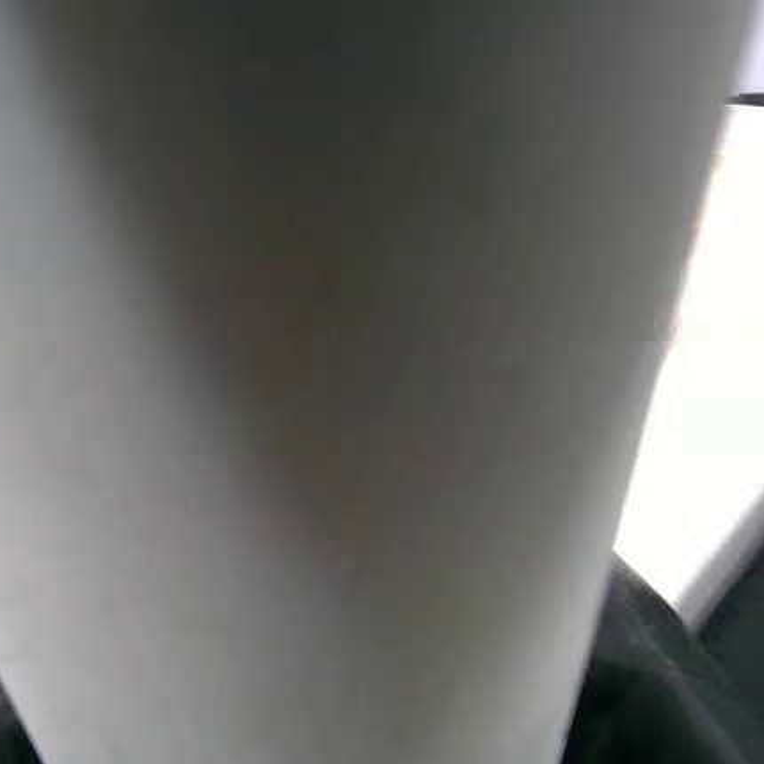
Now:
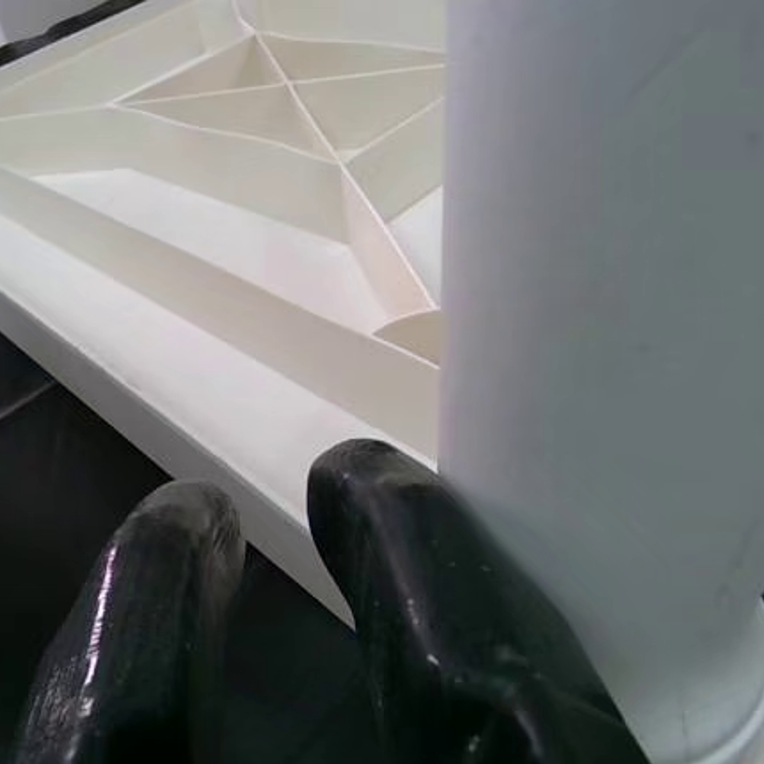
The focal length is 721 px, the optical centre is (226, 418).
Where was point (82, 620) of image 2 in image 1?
on the gripper
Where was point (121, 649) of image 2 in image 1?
on the gripper
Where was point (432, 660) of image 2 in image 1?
on the gripper
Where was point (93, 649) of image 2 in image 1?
on the gripper
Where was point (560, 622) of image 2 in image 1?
on the gripper
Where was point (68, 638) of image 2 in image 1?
on the gripper
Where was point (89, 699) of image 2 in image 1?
on the gripper
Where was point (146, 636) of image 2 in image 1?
on the gripper
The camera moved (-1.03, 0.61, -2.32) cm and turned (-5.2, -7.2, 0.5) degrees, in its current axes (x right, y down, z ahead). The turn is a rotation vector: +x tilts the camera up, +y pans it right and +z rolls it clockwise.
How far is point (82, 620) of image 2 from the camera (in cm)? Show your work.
In image 1: it moves with the camera, so can't triangulate
Depth: about 6.7 cm
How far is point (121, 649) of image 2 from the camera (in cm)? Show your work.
In image 1: it moves with the camera, so can't triangulate
Depth: about 6.1 cm
